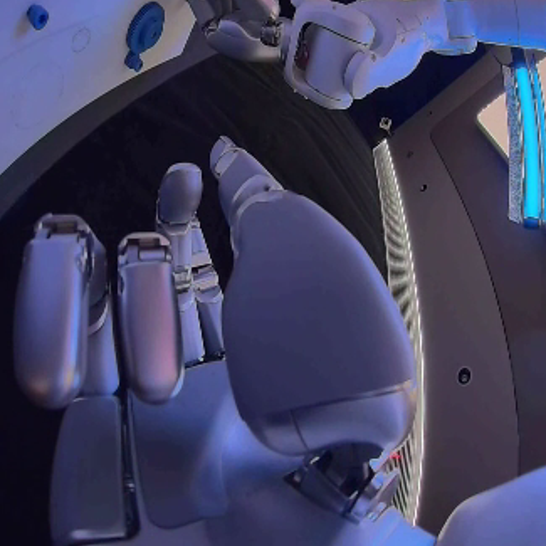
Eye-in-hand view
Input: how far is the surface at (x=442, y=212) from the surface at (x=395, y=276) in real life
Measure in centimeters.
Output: 57.8 centimeters.
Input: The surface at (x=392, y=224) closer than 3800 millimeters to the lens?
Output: Yes.
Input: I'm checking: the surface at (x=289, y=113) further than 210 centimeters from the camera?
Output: No.
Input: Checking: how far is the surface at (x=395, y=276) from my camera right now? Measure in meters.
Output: 1.611 meters.
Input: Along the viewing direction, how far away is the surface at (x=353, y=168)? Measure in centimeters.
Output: 188.3 centimeters.
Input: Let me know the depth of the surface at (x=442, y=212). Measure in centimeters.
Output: 152.0 centimeters.
